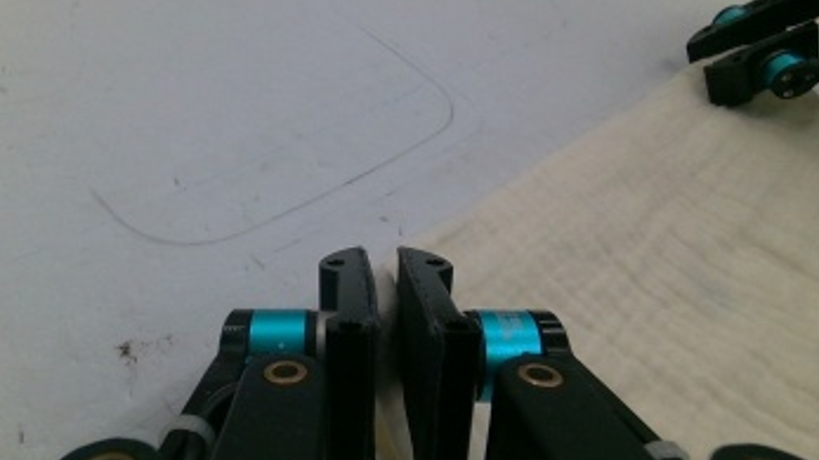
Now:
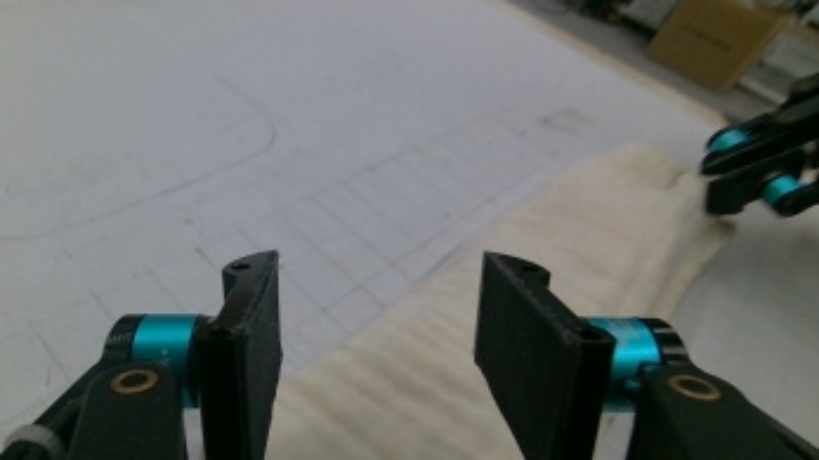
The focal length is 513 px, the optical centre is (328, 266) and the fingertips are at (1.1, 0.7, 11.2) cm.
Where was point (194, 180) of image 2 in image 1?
[378, 166]
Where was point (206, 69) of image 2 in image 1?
[360, 29]
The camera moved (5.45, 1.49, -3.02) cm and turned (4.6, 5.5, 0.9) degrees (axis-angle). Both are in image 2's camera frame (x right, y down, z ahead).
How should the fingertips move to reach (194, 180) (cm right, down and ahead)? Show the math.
Match in image 1: (378, 166)
Lens distortion: small
Corrected for the turn = (378, 166) rotated by (-4.6, -5.5, -0.9) degrees = (327, 208)
Parallax in x = 327 - 194 = 133 px
Pixels from centre = 327 - 328 = -1 px
Depth = (focal length × move right - pixels from centre × move ahead) / parallax = (513 × 5.45 - (-1) × (-3.02)) / 133 = (2795.85 - 3.02) / 133 = 2792.83 / 133 = 21.0 cm
Right of the camera = (x - centre x) × depth / focal length = (194 - 328) × 21.0 / 513 = -5.5 cm
Down from the camera = (y - centre y) × depth / focal length = (180 - 266) × 21.0 / 513 = -3.5 cm
Offset = (right, down, depth) - fingertips = (-5.5, -3.5, 21.0) - (1.1, 0.7, 11.2) = (-6.6, -4.2, 9.8) cm
Between the fingers? no
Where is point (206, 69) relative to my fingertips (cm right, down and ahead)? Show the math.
Match in image 1: (360, 29)
Lens distortion: small
Corrected for the turn = (360, 29) rotated by (-4.6, -5.5, -0.9) degrees = (307, 77)
Parallax in x = 307 - 206 = 101 px
Pixels from centre = 307 - 328 = -21 px
Depth = (focal length × move right - pixels from centre × move ahead) / parallax = (513 × 5.45 - (-21) × (-3.02)) / 101 = (2795.85 - 63.42) / 101 = 2732.43 / 101 = 27.1 cm
Right of the camera = (x - centre x) × depth / focal length = (206 - 328) × 27.1 / 513 = -6.4 cm
Down from the camera = (y - centre y) × depth / focal length = (69 - 266) × 27.1 / 513 = -10.4 cm
Offset = (right, down, depth) - fingertips = (-6.4, -10.4, 27.1) - (1.1, 0.7, 11.2) = (-7.5, -11.1, 15.9) cm
Between the fingers? no
